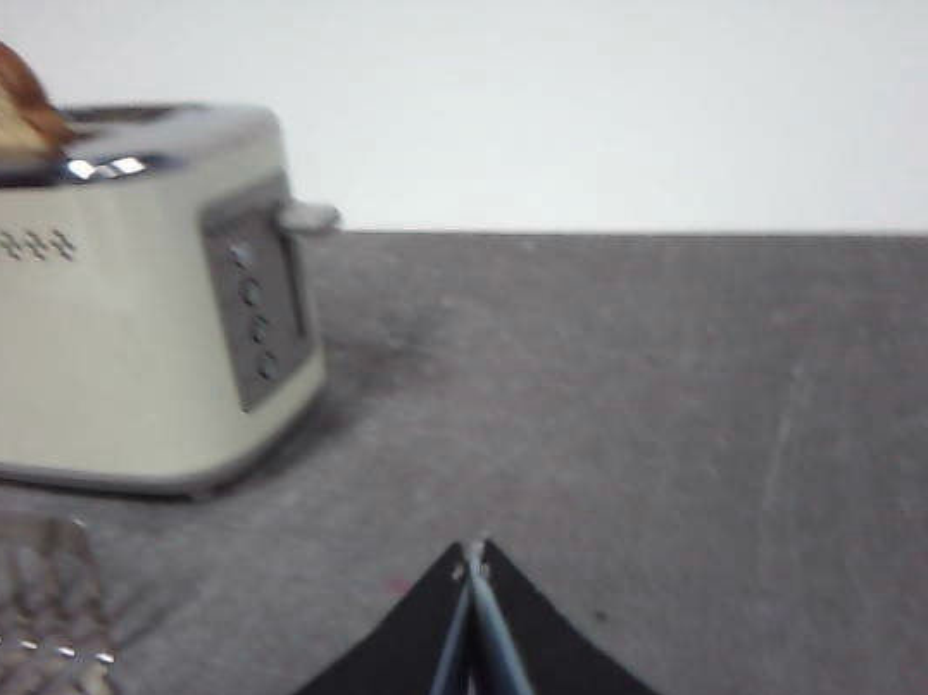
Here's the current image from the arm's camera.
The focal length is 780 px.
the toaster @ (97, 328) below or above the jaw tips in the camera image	above
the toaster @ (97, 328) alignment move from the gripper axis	0.17 metres left; 0.02 metres down
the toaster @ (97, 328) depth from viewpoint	0.35 metres
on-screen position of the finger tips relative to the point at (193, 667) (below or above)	above
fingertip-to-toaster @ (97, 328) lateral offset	0.17 metres left
